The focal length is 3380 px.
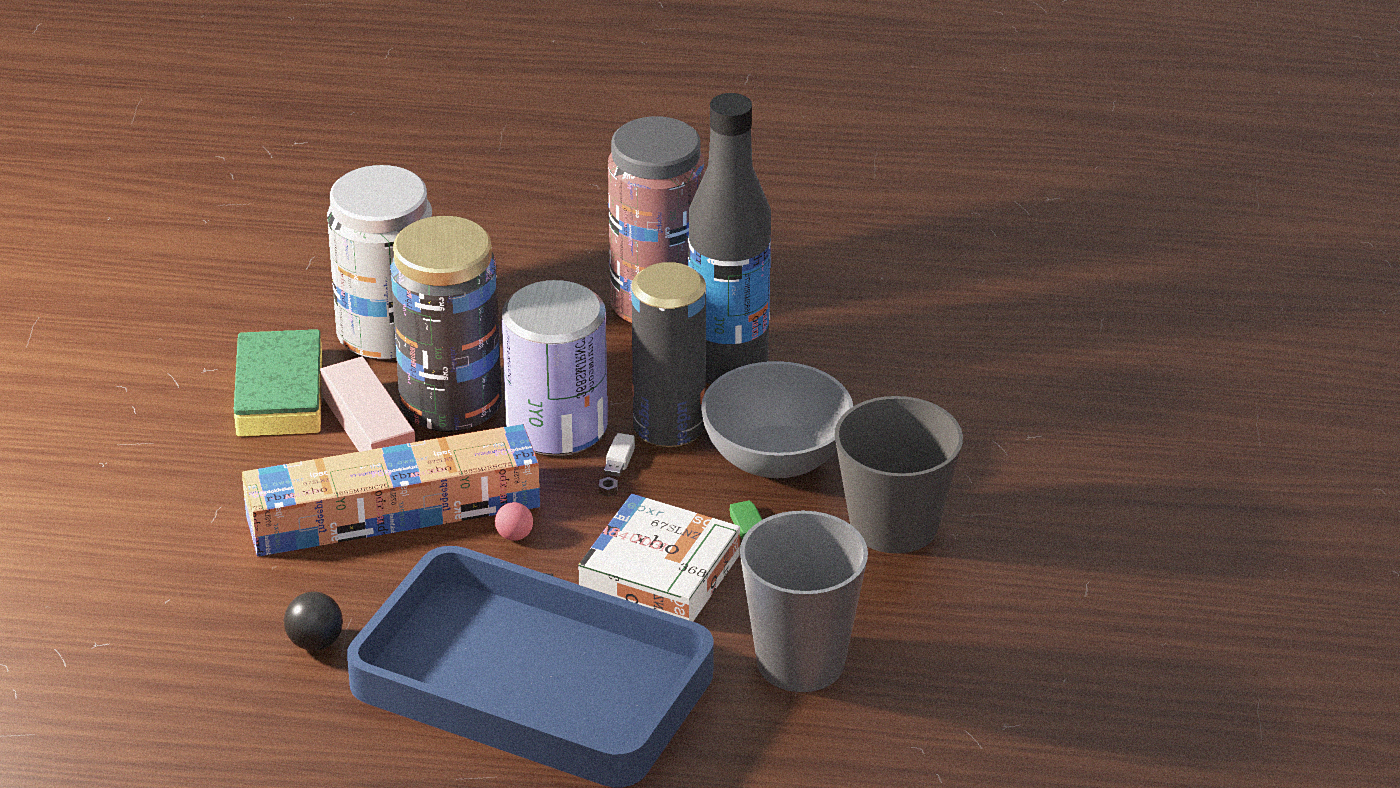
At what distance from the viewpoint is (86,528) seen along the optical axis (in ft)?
7.839

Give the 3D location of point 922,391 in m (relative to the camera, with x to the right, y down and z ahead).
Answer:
(0.166, -0.002, 2.516)

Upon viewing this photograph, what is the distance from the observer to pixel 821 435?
8.069ft

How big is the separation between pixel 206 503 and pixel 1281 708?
2.520 ft

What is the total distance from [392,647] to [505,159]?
59.6cm

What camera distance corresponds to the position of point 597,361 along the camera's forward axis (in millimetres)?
2418

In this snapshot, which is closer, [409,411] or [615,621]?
[615,621]

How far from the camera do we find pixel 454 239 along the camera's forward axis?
241.3 cm

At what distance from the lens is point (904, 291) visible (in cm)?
261.6

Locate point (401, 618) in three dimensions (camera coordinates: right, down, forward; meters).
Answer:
(-0.203, 0.153, 2.298)

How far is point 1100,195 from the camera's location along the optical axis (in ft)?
8.922

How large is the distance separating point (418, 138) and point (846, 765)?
2.638ft

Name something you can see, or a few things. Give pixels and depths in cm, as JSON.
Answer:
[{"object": "block", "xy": [364, 406], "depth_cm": 245.4}, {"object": "bottle", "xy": [732, 242], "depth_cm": 243.9}]

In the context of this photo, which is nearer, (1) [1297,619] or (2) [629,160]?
(1) [1297,619]

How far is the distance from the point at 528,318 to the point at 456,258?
66 mm

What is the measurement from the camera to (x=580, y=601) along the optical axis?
7.534ft

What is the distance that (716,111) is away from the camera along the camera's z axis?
2.394 metres

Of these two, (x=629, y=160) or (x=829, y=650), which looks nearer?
(x=829, y=650)
